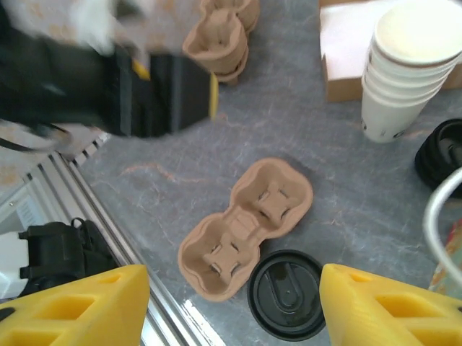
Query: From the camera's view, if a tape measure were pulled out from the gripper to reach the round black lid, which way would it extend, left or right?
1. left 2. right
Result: 2
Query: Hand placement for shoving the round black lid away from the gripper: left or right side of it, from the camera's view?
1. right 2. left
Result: 2
